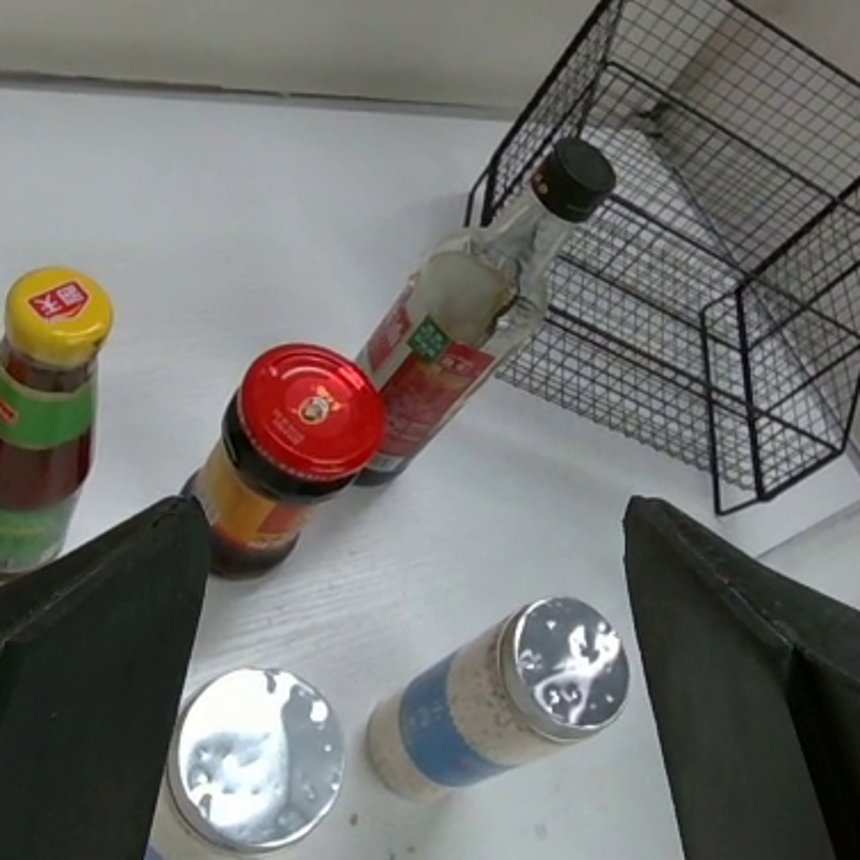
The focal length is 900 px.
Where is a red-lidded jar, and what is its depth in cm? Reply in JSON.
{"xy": [302, 427], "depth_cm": 37.5}
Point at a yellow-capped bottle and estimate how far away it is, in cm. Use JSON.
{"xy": [23, 436], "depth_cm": 32.6}
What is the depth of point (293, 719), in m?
0.295
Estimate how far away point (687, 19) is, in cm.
87.7
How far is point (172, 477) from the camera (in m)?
0.484
